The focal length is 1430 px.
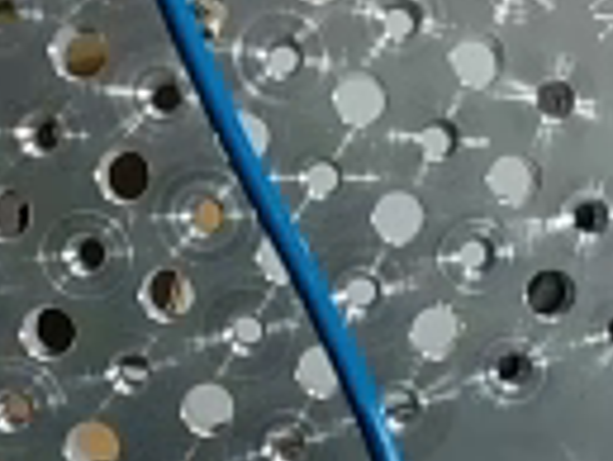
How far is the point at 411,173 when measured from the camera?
23.3cm

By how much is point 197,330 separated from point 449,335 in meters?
0.041

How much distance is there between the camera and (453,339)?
0.233m

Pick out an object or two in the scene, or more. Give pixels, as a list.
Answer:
- blue cable (244, 173)

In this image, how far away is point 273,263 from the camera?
23.6 cm

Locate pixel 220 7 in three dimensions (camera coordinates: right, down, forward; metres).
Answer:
(-0.013, -0.035, 0.234)

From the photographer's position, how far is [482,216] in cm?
23.3

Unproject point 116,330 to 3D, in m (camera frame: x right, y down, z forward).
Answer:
(-0.031, 0.016, 0.234)

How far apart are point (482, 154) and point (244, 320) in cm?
4.7

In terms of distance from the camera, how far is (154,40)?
23.4 centimetres

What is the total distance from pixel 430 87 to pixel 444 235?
0.024 metres

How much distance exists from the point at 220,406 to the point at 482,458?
0.044 metres

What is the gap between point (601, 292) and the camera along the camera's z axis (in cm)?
23.3

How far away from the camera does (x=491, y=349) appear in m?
0.233

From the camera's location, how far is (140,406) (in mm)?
235
